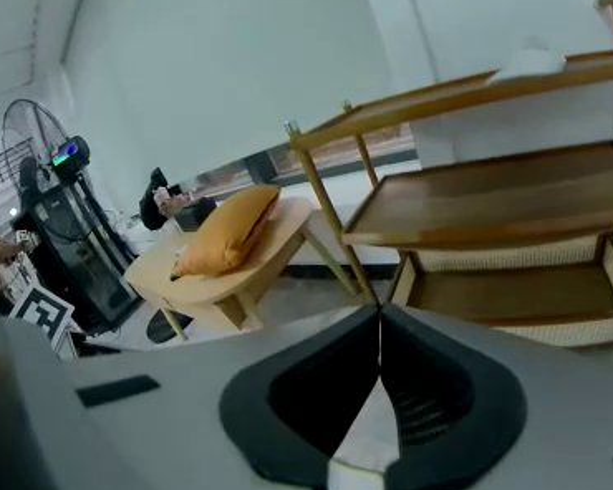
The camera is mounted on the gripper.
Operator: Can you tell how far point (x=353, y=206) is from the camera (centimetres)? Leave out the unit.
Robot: 80.3
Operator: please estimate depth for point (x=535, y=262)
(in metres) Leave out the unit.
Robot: 0.565
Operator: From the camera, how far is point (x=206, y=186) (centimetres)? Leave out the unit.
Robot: 178.9
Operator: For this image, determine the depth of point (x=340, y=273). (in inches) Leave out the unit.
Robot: 38.1
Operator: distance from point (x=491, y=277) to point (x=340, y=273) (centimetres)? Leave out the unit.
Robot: 53.5
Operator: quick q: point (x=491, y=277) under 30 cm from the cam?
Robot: No
